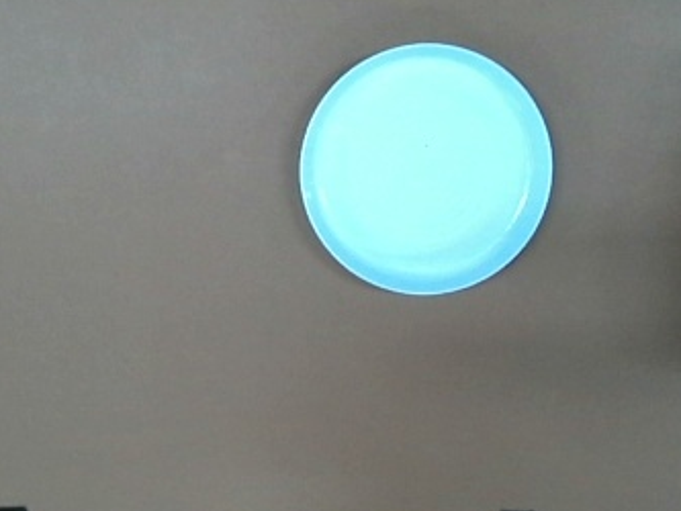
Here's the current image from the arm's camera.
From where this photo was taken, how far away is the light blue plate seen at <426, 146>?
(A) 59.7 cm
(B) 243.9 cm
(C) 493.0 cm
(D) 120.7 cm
A
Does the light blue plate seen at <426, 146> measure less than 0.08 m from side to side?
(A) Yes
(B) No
B
